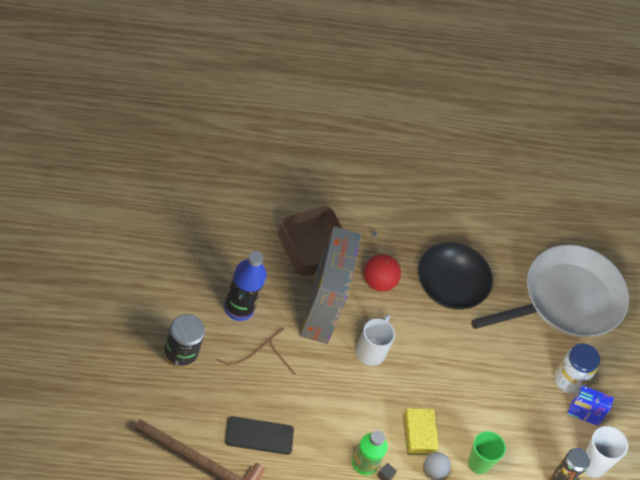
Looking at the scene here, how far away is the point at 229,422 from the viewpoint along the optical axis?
4214 millimetres

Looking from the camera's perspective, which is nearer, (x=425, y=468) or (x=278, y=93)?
(x=425, y=468)

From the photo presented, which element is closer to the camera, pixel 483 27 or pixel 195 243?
pixel 195 243

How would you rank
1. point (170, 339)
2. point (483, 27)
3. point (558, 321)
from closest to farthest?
point (170, 339)
point (558, 321)
point (483, 27)

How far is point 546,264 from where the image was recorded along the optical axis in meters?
4.583

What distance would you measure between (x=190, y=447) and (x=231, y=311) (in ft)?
1.085

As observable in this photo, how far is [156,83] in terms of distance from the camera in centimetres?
464.8

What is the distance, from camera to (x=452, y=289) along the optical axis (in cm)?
450.8

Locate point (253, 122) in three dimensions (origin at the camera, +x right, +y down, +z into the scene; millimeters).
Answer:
(-154, -272, 4646)

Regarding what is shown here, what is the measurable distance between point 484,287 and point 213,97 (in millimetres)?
773

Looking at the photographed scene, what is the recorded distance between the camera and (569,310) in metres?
4.542

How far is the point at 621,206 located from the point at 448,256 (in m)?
0.479

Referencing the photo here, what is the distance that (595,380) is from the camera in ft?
14.640

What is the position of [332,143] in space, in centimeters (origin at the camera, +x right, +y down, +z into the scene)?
(2.9, -22.4, 466.0)

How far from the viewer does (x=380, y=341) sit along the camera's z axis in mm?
4393

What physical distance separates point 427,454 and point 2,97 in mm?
1257

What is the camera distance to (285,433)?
4227 mm
